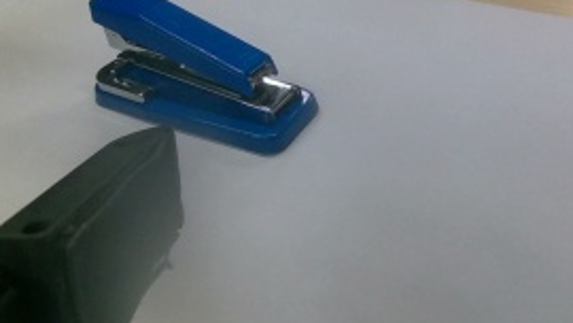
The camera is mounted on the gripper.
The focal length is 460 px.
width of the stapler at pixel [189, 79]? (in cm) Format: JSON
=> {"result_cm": 5.8}
